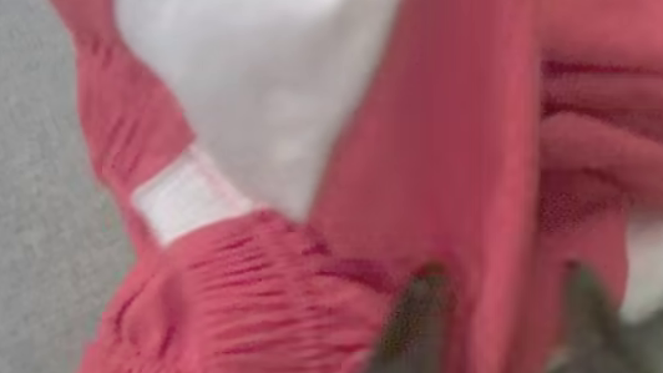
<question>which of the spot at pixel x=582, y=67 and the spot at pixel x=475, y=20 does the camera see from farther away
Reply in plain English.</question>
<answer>The farther one is the spot at pixel x=582, y=67.</answer>
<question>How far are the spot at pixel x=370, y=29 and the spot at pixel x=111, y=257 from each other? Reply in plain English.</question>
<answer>Roughly 10.5 cm in a straight line.</answer>
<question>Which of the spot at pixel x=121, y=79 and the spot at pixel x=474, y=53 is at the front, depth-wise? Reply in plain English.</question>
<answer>Should be the spot at pixel x=474, y=53.</answer>
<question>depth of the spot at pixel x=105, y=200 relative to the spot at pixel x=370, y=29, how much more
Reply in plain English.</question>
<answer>Around 9.1 cm deeper.</answer>
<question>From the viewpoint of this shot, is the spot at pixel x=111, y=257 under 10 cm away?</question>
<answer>no</answer>
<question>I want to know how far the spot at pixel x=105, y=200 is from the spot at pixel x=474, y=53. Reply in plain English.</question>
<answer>Estimated: 12.0 cm.</answer>
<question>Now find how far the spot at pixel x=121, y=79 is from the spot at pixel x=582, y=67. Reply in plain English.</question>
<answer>Roughly 8.5 cm in a straight line.</answer>
